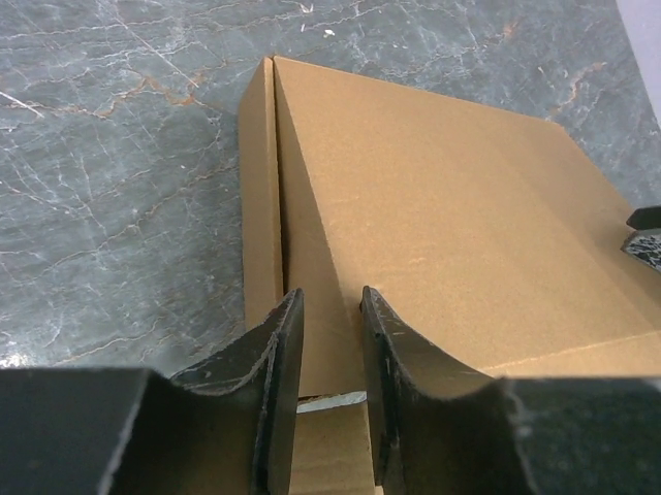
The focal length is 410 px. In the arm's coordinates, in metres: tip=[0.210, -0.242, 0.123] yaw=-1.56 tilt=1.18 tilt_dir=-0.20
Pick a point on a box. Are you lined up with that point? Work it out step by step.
Box: pixel (465, 208)
Going straight down, the gripper lands at: (326, 300)
Gap right in the image ≈ 0.085 m
Gap up in the image ≈ 0.053 m
Image right, in the arm's axes = (cos(yaw), sin(yaw)) = (cos(-1.56), sin(-1.56)) = (0.011, -1.000)
Image up, in the arm's axes = (-sin(yaw), cos(yaw)) = (1.000, 0.011)
Move = gap right · image right + gap up · image up = 0.085 · (0.011, -1.000) + 0.053 · (1.000, 0.011) = (0.054, -0.084) m
Target = tip + move = (0.210, -0.242) + (0.054, -0.084) = (0.264, -0.326) m
Distance to move = √(0.054² + (-0.084)²) = 0.100 m
Lined up (within 0.02 m)? 0.100 ≥ 0.02, so no
